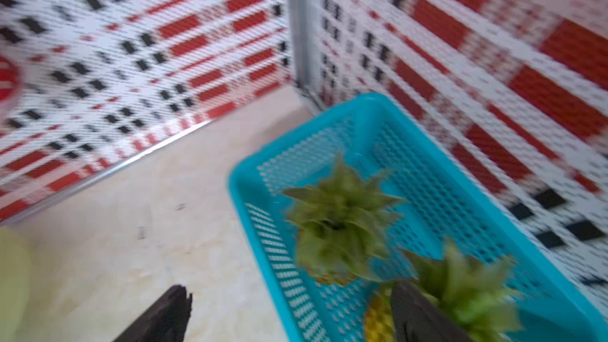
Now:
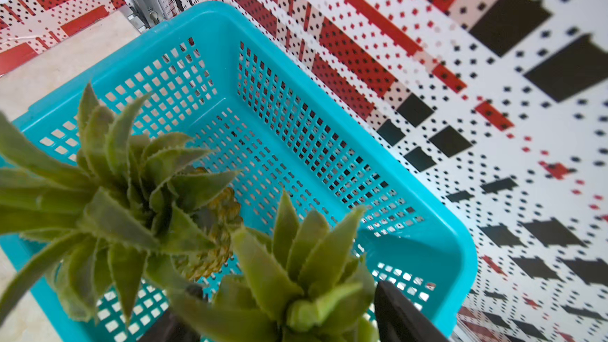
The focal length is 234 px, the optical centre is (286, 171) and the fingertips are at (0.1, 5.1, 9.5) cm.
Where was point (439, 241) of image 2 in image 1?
[568, 323]
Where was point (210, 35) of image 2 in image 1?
[364, 113]
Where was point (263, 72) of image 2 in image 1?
[401, 144]
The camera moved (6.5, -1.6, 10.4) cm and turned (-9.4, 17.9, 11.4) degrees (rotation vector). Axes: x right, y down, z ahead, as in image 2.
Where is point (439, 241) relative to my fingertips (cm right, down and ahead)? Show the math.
Match in image 1: (568, 323)
Lens distortion: small, but non-square pixels can throw off triangulation
Estimated depth ≈ 21.0 cm
Right of the camera ≈ 13.7 cm
Down from the camera ≈ 5.9 cm
From the fingertips = (right, down, depth) − fingertips = (13.7, 5.9, 21.0) − (0.1, 5.1, 9.5) = (13.6, 0.8, 11.5) cm
Would closing now pinch that exact spot? no
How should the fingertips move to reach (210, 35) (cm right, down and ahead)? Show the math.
Match in image 1: (364, 113)
Lens distortion: small
Without the rotation = (364, 113) rotated by (9.4, -17.9, -11.4) degrees = (274, 66)
Parallax in x = 274 − 210 = 64 px
Pixels from centre = 274 − 286 = -12 px
Depth = (focal length × move right − pixels from centre × move ahead) ÷ parallax = (234 × 6.5 − (-12) × 10.4) ÷ 64 = (1521 − (-124.8)) ÷ 64 = 1645.8 ÷ 64 = 25.7 cm
Right of the camera ≈ -8.4 cm
Down from the camera ≈ -14.0 cm
From the fingertips = (right, down, depth) − fingertips = (-8.4, -14.0, 25.7) − (0.1, 5.1, 9.5) = (-8.5, -19.1, 16.2) cm
Would closing now pinch that exact spot? no
